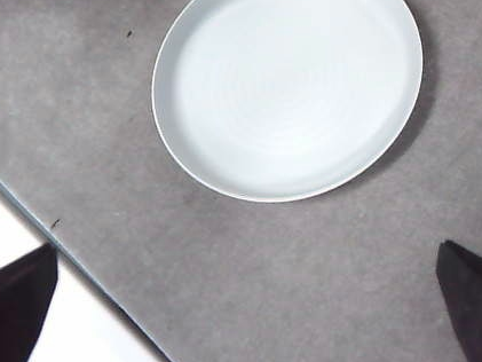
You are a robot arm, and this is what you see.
### Which way along the left-right axis of the frame is the hand from the plate @ (286, 75)?
(A) right
(B) left
B

### Does a forward move of 0.13m leave the gripper's fingertips short of the plate @ (286, 75)?
(A) No
(B) Yes
B

